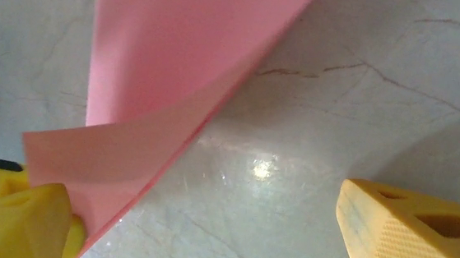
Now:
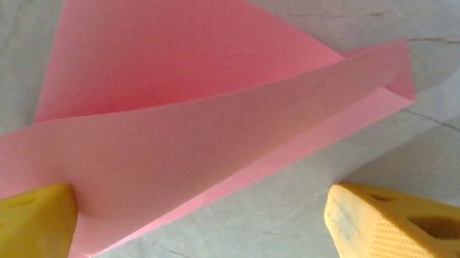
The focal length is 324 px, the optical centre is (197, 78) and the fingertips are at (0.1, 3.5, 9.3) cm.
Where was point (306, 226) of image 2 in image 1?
[319, 212]
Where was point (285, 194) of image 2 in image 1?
[301, 174]
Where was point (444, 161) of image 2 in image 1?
out of view
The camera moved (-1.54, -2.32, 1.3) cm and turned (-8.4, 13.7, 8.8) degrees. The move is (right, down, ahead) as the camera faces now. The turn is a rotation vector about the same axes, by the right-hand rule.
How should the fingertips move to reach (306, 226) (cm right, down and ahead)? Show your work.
Match in image 1: (319, 212)
Lens distortion: small
With the camera's turn undone = (319, 212) rotated by (8.4, -13.7, -8.8) degrees = (247, 141)
Parallax in y = 141 - 226 = -85 px
Pixels from centre = 141 - 78 = 63 px
Depth = (focal length * move down - pixels from centre * move ahead) / parallax = (324 * (-2.32) - 63 * 1.3) / (-85) = (-751.68 - 81.9) / (-85) = -833.58 / (-85) = 9.8 cm
Right of the camera = (x - centre x) * depth / focal length = (306 - 197) * 9.8 / 324 = 3.3 cm
Down from the camera = (y - centre y) * depth / focal length = (226 - 78) * 9.8 / 324 = 4.5 cm
Offset = (right, down, depth) - fingertips = (3.3, 4.5, 9.8) - (0.1, 3.5, 9.3) = (3.2, 1.0, 0.5) cm
Between the fingers? maybe
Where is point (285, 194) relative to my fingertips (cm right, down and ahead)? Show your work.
Match in image 1: (301, 174)
Lens distortion: small
With the camera's turn undone = (301, 174) rotated by (8.4, -13.7, -8.8) degrees = (227, 111)
Parallax in y = 111 - 194 = -83 px
Pixels from centre = 111 - 78 = 33 px
Depth = (focal length * move down - pixels from centre * move ahead) / parallax = (324 * (-2.32) - 33 * 1.3) / (-83) = (-751.68 - 42.9) / (-83) = -794.58 / (-83) = 9.6 cm
Right of the camera = (x - centre x) * depth / focal length = (285 - 197) * 9.6 / 324 = 2.6 cm
Down from the camera = (y - centre y) * depth / focal length = (194 - 78) * 9.6 / 324 = 3.4 cm
Offset = (right, down, depth) - fingertips = (2.6, 3.4, 9.6) - (0.1, 3.5, 9.3) = (2.5, -0.1, 0.3) cm
Between the fingers? maybe
